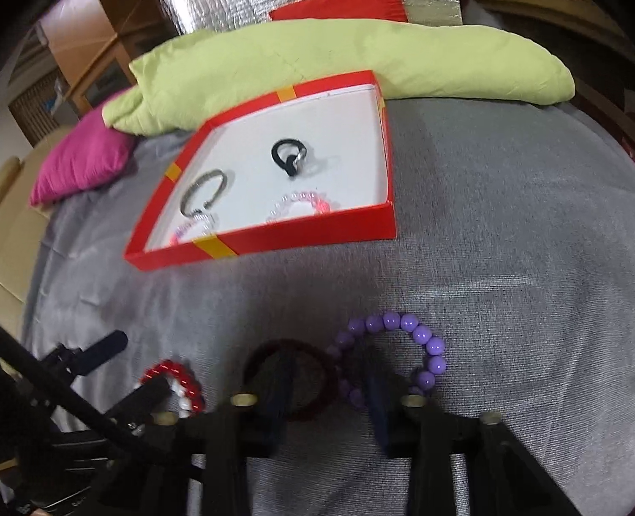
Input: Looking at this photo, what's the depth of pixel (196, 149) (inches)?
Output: 13.1
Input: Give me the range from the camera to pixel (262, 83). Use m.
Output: 0.311
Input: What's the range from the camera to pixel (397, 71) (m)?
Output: 0.261
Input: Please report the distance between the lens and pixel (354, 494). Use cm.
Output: 8.6
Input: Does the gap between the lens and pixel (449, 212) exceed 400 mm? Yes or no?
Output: No
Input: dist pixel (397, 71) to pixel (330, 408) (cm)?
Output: 36.4
